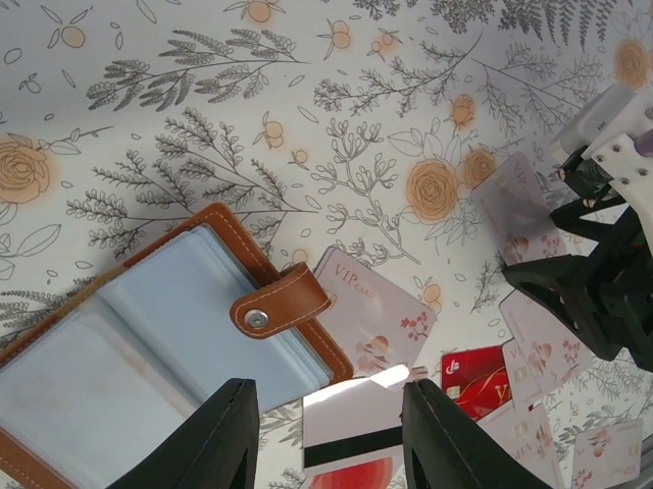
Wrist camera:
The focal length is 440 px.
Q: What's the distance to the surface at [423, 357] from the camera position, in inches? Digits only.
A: 11.2
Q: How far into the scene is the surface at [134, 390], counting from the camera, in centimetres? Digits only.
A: 20.3
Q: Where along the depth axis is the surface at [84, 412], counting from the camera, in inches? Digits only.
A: 7.7
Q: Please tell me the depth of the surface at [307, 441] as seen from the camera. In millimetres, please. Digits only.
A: 254
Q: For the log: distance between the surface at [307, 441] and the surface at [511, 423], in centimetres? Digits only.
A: 16.0
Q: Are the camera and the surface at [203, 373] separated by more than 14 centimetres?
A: Yep
